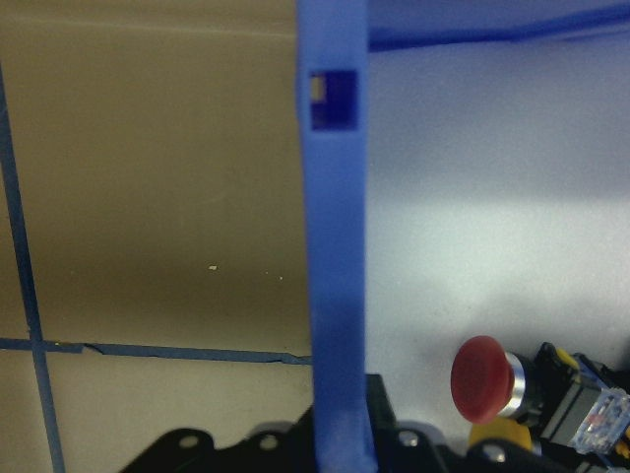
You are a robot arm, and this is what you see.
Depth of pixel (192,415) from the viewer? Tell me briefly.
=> It's roughly 14.7 in from the lens.
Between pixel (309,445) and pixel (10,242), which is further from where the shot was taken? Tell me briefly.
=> That would be pixel (10,242).
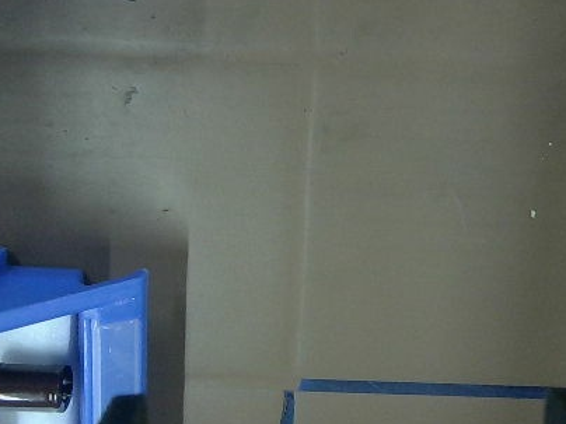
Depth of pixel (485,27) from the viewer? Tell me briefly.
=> It's roughly 16.3 in from the lens.
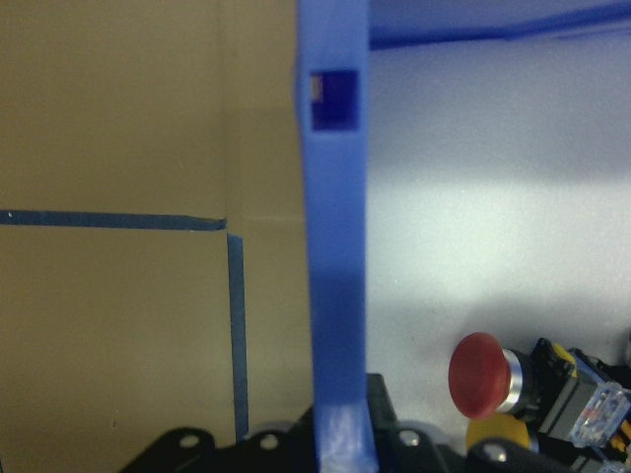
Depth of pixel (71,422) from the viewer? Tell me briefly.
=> It's roughly 13.2 in from the lens.
